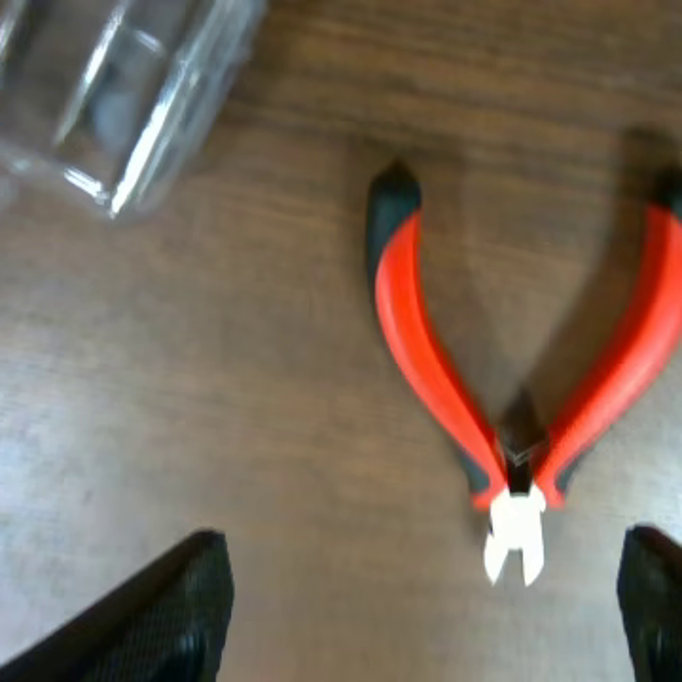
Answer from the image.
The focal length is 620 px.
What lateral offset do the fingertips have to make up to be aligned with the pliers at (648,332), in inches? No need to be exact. 2 inches to the right
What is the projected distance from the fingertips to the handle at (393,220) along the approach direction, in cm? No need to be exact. about 5 centimetres
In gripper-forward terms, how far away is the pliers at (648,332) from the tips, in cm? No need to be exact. about 5 centimetres
